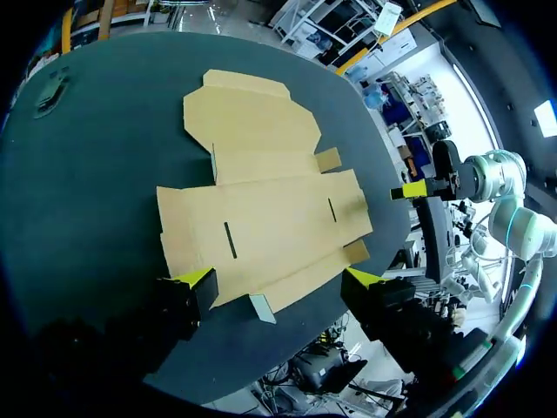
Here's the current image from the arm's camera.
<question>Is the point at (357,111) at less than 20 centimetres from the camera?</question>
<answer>no</answer>
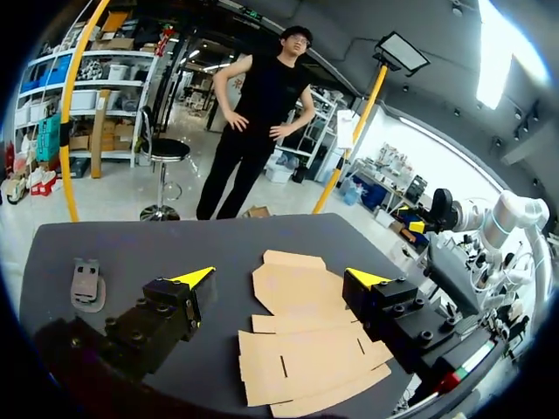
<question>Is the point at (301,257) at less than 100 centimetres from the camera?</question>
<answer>yes</answer>
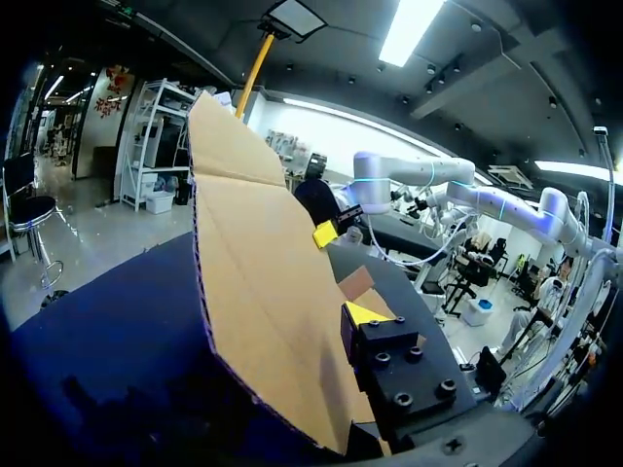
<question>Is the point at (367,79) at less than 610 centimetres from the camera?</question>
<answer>yes</answer>
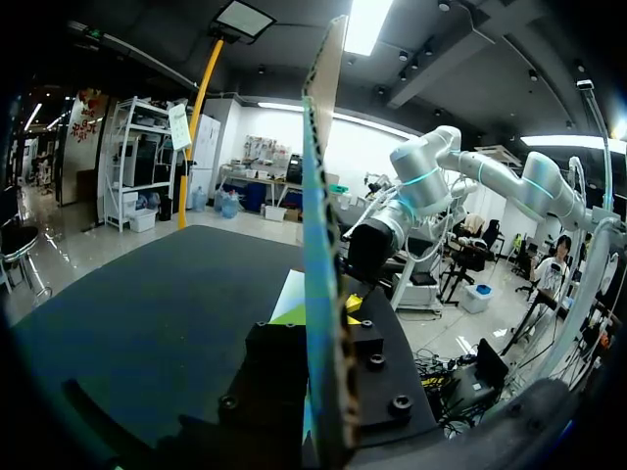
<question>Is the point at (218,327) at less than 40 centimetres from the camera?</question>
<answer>yes</answer>
